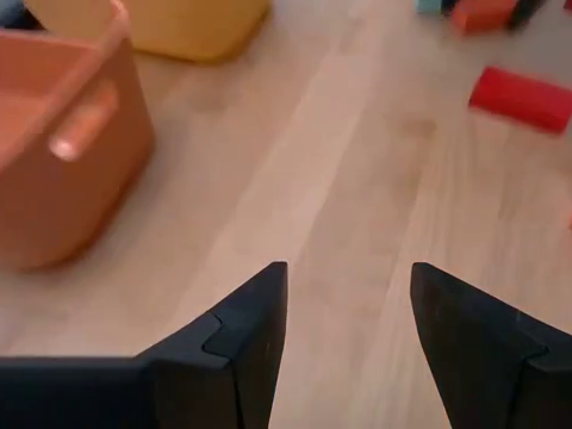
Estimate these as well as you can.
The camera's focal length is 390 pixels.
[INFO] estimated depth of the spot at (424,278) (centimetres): 9
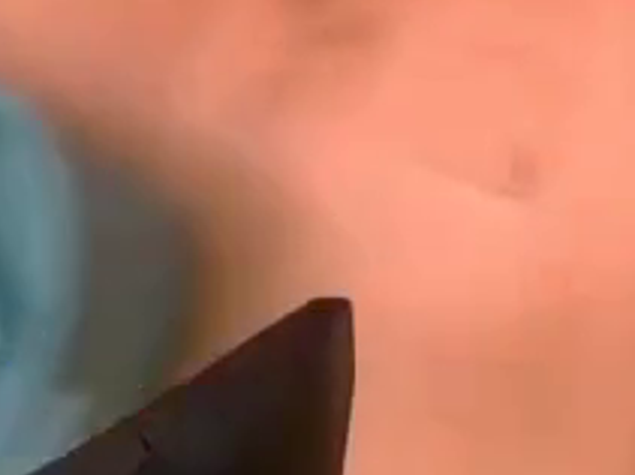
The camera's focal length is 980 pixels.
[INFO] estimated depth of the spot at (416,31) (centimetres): 24
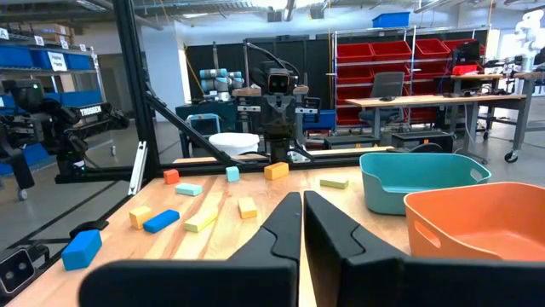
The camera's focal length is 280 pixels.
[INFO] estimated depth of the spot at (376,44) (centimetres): 413
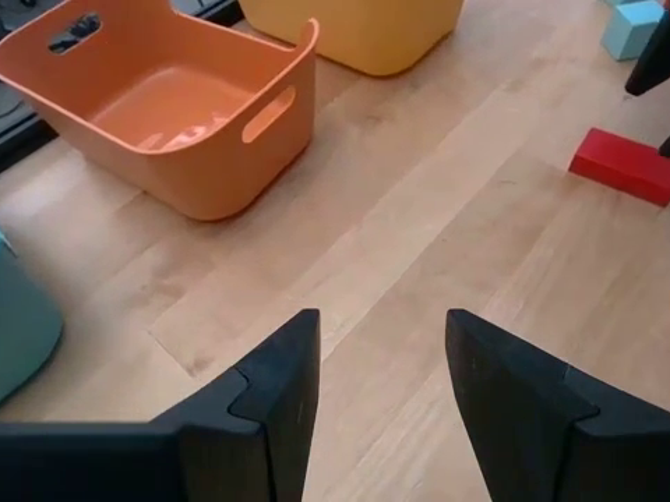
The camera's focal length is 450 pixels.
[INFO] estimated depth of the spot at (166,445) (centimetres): 4
